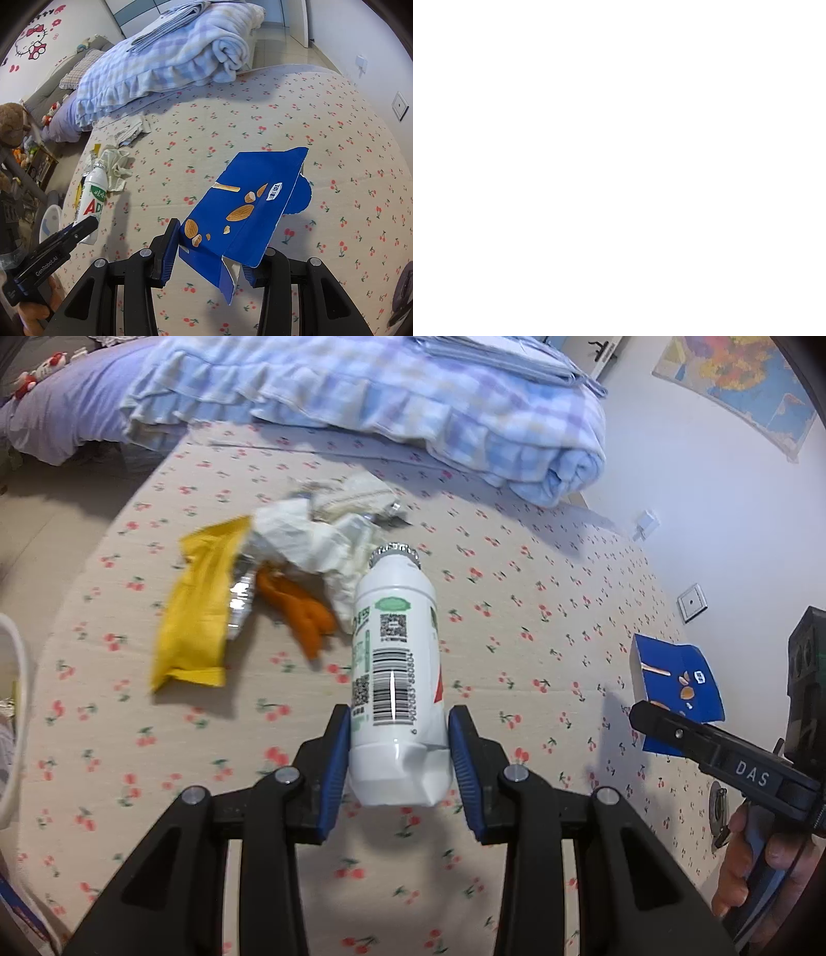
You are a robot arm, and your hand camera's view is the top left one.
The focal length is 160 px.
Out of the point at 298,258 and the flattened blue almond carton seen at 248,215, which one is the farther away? That's the point at 298,258.
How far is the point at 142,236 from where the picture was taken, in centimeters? 20.0 centimeters or so.
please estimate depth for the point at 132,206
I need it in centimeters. I'd estimate 22.8 centimeters.
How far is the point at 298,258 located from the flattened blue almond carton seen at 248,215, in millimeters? It's about 115 millimeters.
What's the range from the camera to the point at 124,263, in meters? About 0.069 meters from the camera.
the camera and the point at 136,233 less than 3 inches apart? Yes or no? no
